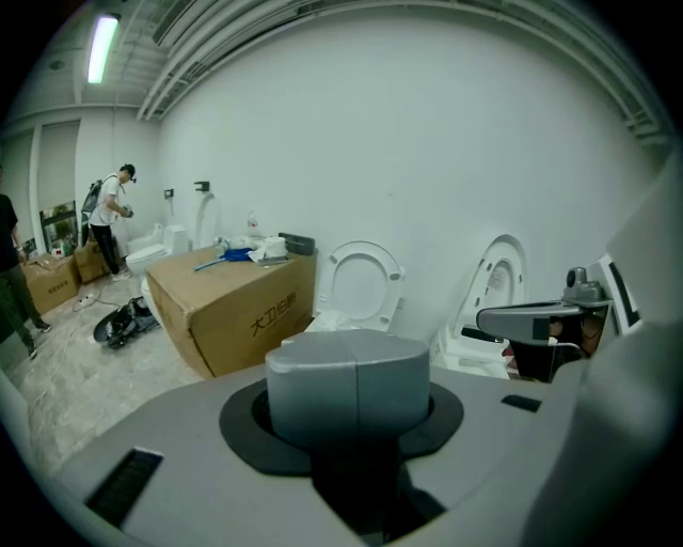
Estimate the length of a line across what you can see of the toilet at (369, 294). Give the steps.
Actual size ≈ 35.5 cm
Edge pixels: (320, 282), (398, 301)
Apparent size = √((398 - 320)² + (301 - 282)²) = 80 px
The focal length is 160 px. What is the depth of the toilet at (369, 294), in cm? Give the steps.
Distance from the camera = focal length × actual size / apparent size = 160 × 35.5 / 80 = 71.0 cm
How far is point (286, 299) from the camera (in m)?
0.838
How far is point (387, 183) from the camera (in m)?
0.779
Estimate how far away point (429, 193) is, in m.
0.729
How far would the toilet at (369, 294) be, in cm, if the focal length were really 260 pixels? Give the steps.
Distance from the camera = focal length × actual size / apparent size = 260 × 35.5 / 80 = 115.4 cm
